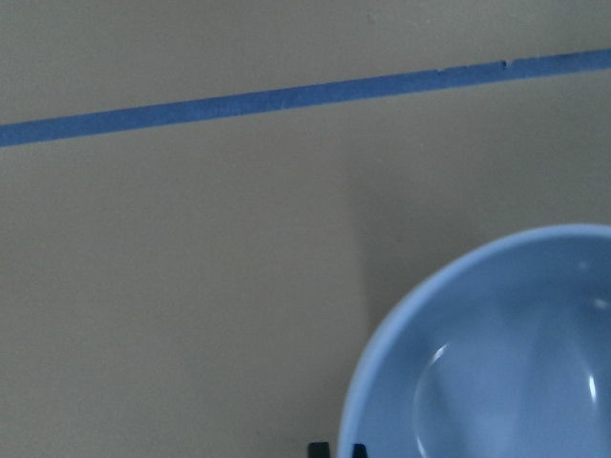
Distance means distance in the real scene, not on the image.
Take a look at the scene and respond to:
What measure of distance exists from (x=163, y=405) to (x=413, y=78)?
0.615 feet

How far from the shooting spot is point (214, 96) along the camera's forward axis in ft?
0.666

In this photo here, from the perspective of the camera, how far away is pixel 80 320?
19.7cm

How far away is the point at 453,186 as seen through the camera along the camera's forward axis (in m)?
0.205

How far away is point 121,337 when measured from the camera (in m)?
0.197

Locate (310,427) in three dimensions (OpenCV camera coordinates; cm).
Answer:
(0.2, 8.8, 19.9)

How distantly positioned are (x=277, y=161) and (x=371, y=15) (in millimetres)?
82

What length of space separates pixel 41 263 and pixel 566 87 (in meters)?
0.255

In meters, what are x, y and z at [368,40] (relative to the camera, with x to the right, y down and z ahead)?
(0.030, -0.089, 0.207)

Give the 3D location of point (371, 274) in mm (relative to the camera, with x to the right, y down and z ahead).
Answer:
(30, 20, 202)

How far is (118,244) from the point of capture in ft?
0.652

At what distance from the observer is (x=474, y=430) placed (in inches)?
7.38

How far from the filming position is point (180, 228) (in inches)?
7.87

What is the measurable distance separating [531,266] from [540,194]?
0.038 m

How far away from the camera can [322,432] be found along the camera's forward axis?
0.199 meters

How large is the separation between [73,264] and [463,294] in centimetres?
17.3

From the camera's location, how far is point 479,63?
8.18 inches

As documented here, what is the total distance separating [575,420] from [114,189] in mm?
225
